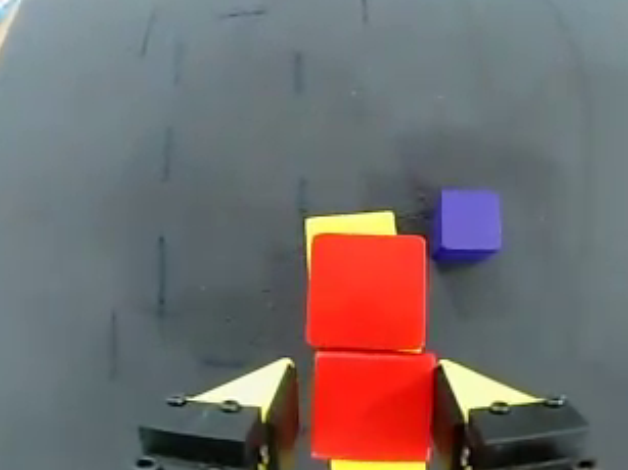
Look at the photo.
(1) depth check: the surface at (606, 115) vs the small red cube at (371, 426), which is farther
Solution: The farther one is the surface at (606, 115).
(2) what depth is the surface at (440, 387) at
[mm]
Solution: Looks like 95mm.
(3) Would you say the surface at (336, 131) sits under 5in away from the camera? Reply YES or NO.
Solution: NO
